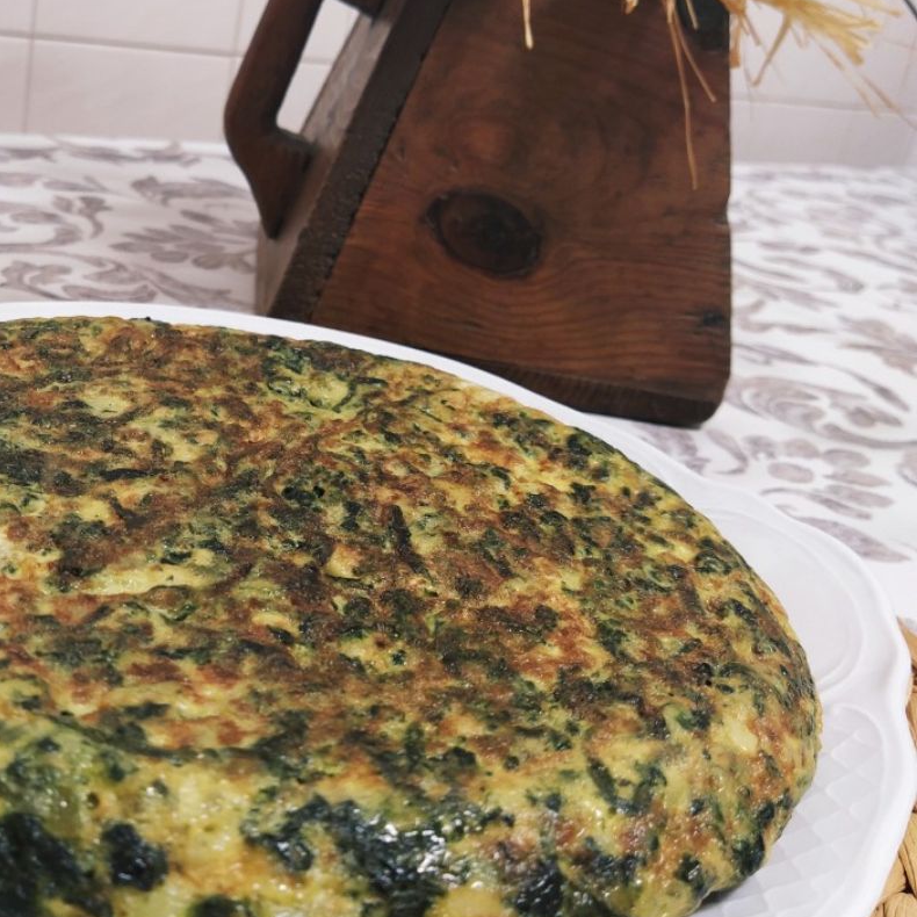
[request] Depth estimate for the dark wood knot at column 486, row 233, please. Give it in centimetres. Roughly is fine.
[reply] The camera is 52 cm from the dark wood knot at column 486, row 233.
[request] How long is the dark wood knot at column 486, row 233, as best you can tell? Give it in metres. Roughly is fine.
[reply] 0.03 m or so.
